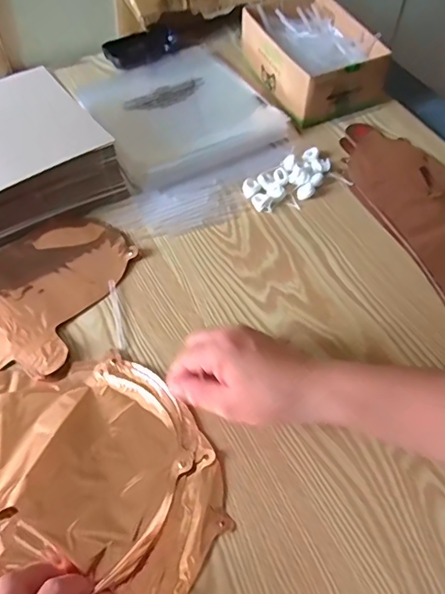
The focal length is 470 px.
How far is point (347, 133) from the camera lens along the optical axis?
24.64 inches

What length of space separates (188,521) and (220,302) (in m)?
0.207

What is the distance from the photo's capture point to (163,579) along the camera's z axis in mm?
332

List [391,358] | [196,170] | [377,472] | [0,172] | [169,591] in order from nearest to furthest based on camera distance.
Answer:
[169,591] → [377,472] → [391,358] → [0,172] → [196,170]

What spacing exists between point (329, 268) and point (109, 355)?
0.796ft

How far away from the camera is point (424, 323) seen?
45.6cm

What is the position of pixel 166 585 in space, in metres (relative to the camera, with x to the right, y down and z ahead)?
(-0.040, 0.208, 0.329)

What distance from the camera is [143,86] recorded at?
0.677 meters

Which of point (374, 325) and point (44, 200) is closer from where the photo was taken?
point (374, 325)

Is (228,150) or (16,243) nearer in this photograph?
(16,243)

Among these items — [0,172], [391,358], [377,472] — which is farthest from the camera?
[0,172]

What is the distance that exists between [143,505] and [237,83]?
0.542m

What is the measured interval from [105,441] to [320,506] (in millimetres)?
183

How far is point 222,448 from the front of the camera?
38.7 cm

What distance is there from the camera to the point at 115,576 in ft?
1.086

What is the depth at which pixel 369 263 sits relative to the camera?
501 mm

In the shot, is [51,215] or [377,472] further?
[51,215]

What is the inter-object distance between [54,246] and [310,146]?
34.6cm

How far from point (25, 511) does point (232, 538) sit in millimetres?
157

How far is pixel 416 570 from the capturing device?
1.095ft

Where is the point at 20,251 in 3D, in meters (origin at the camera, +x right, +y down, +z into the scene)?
(-0.215, -0.047, 0.512)

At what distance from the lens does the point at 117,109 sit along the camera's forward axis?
64.7 cm

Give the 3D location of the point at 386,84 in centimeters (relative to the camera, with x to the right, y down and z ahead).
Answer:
(22.4, -29.0, 65.1)
